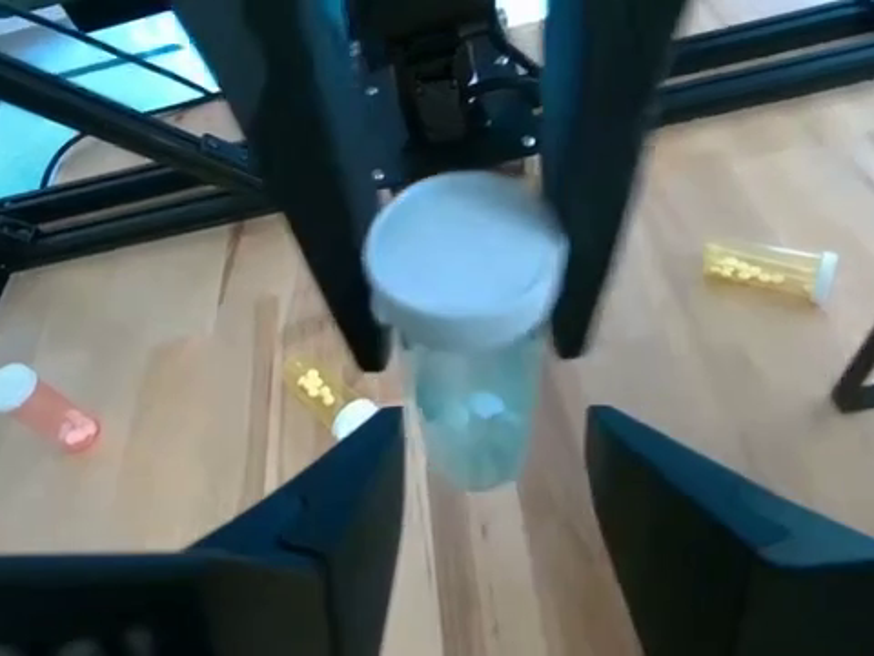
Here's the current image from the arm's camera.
Input: Suppose the picture is drawn on a screen starting at its bottom row. Which shows up first, the yellow bottle seen at (x=771, y=266) or the white cap seen at (x=10, y=385)?
A) the white cap B) the yellow bottle
Output: A
Input: If the robot finishes with the white cap seen at (x=10, y=385) and moves on to the yellow bottle seen at (x=771, y=266), is its sideways motion in the image to the left or right?
A) right B) left
Output: A
Input: If you widened the canvas to add room next to the white cap seen at (x=10, y=385) on the side away from the yellow bottle seen at (x=771, y=266), which edge would you extend, right or left?
A) left B) right
Output: A
